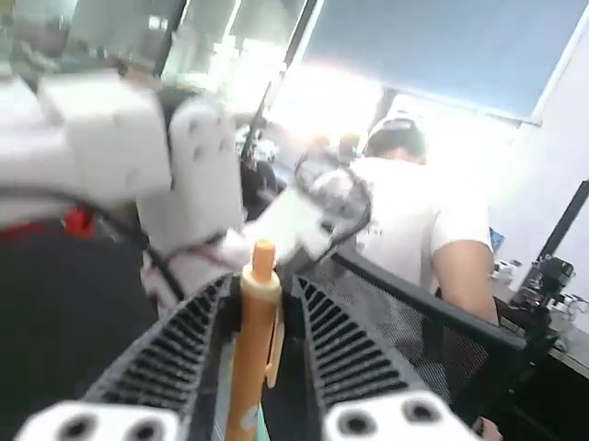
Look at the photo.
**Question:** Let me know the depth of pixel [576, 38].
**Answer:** About 2.08 meters.

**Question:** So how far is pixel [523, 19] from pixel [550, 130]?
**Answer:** About 0.62 meters.

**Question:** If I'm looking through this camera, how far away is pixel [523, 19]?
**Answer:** About 2.22 meters.

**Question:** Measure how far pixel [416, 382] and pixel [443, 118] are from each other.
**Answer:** About 2.55 meters.

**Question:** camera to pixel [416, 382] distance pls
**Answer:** About 0.08 meters.

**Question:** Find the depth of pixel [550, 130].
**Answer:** About 2.13 meters.

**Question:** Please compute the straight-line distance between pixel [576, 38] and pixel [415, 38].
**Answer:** About 0.84 meters.

